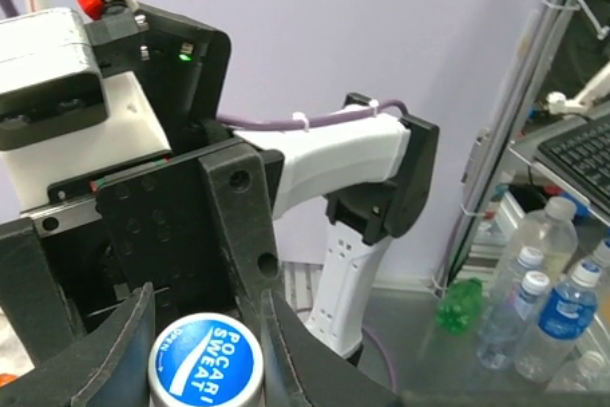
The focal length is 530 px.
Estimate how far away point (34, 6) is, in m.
0.54
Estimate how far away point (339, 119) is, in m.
0.44
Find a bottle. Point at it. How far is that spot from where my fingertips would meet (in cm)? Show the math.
Where the fingertips would meet: at (209, 302), depth ≈ 14.9 cm
Bottle: at (566, 316), depth ≈ 75.4 cm
Forward = object depth - fingertip depth = 75.4 - 14.9 = 60.5 cm
Right of the fingertips ≈ 49.1 cm
Down from the fingertips ≈ 9.9 cm
Total distance = √(forward² + right² + down²) = √(60.5² + 49.1² + 9.9²) = 78.5 cm
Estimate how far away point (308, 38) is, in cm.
74.9
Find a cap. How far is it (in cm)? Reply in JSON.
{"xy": [206, 363], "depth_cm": 13.1}
